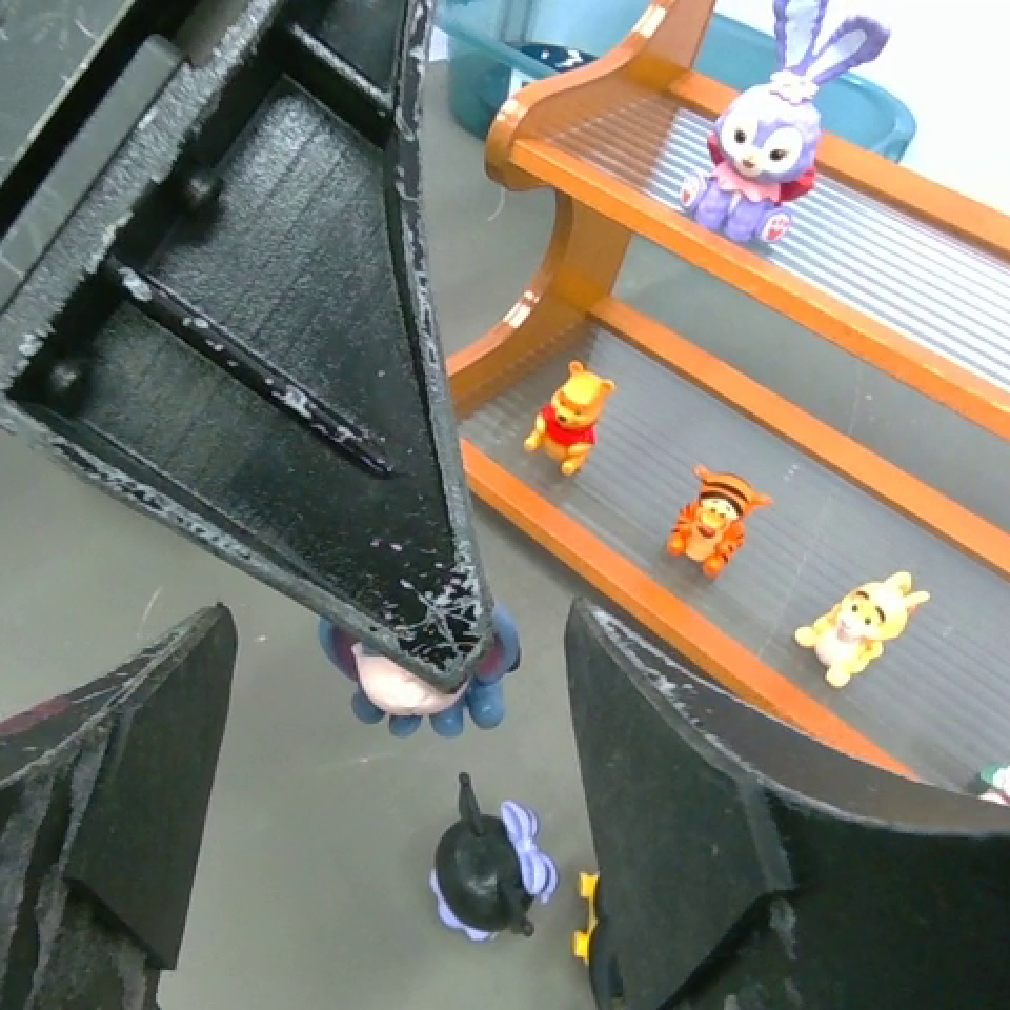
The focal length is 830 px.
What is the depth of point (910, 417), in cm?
51.1
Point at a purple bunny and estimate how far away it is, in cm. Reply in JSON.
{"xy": [769, 131], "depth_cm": 28.4}
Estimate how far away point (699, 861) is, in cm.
8.1
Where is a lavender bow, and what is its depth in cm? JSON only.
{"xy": [539, 874], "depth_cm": 25.5}
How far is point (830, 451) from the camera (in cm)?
45.4
